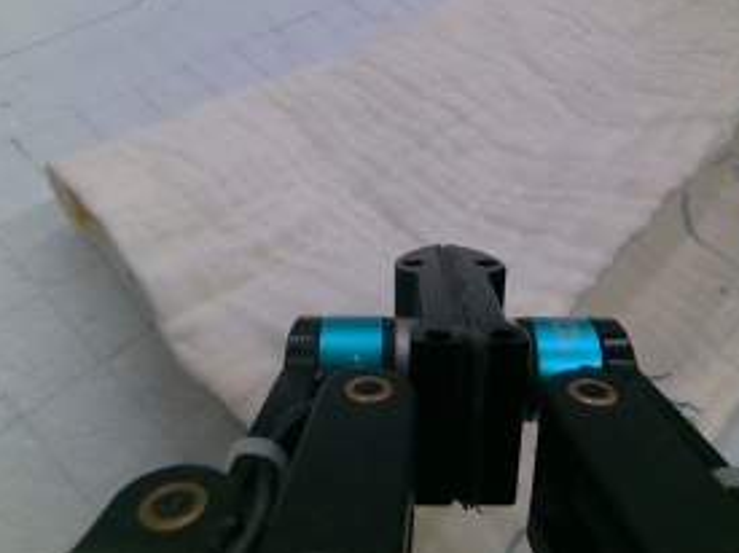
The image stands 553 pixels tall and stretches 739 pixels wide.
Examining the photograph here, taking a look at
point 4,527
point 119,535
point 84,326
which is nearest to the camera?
point 119,535

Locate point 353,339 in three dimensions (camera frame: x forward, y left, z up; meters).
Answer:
(0.086, 0.002, -0.009)

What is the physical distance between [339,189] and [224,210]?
3.6 centimetres

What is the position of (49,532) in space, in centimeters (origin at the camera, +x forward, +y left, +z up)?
(12.0, 6.5, -5.2)

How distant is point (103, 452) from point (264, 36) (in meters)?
0.155

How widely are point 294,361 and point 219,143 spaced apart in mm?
109

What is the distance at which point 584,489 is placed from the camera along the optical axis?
0.204 feet

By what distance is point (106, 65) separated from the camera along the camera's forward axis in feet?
0.623

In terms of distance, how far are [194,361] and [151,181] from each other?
0.182 feet

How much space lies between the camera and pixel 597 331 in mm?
84

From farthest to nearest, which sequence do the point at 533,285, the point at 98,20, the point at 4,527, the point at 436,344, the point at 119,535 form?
the point at 98,20 > the point at 533,285 > the point at 4,527 > the point at 436,344 > the point at 119,535

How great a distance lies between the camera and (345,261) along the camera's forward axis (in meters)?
0.163

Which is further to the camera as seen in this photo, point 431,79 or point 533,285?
point 431,79

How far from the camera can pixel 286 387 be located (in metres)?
0.080

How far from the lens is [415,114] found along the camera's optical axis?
0.200 metres

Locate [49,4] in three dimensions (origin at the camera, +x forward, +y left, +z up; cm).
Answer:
(19.9, 10.8, 9.3)

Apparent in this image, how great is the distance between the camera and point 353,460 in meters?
0.061

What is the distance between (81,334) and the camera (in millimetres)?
142

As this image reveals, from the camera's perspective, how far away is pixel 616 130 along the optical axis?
0.690ft

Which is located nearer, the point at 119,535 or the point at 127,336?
the point at 119,535

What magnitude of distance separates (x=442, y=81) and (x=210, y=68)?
0.267ft

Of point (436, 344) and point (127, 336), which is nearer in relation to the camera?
point (436, 344)
